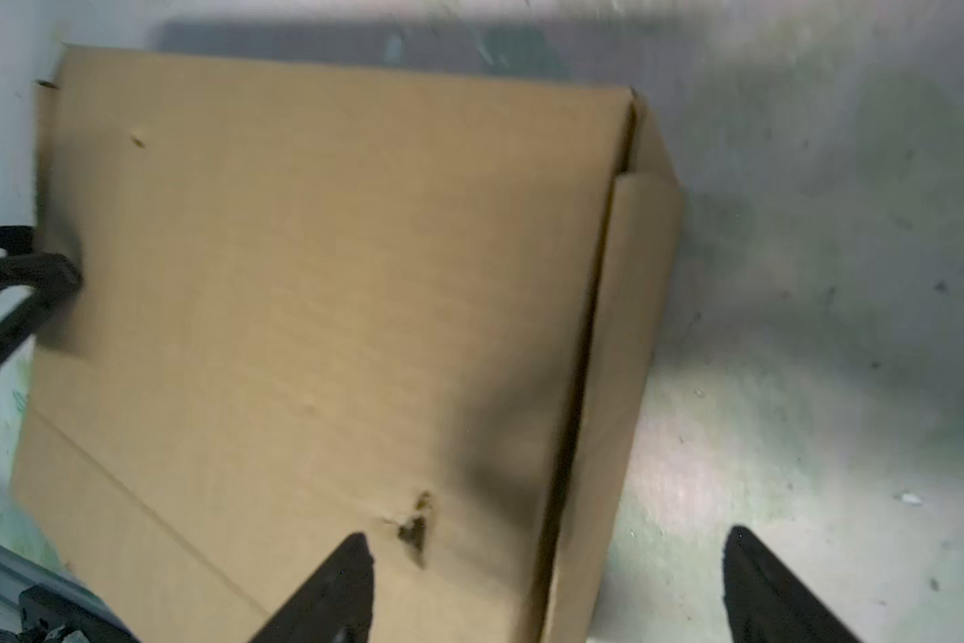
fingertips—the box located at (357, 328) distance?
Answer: 0.069 m
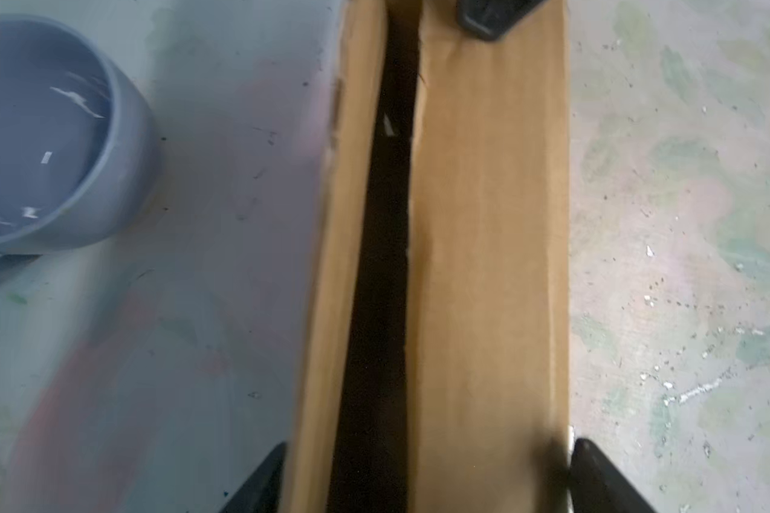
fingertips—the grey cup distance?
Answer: 0.291 m
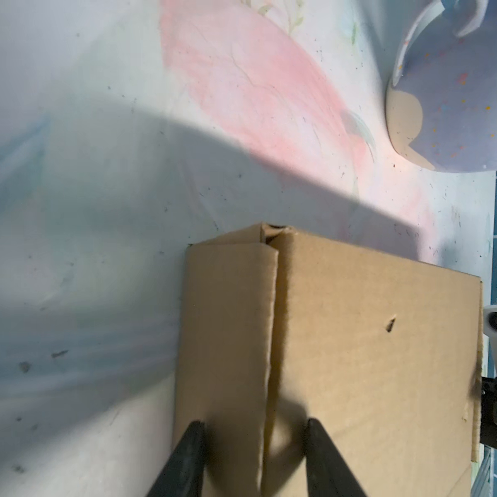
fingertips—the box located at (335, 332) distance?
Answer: 0.041 m
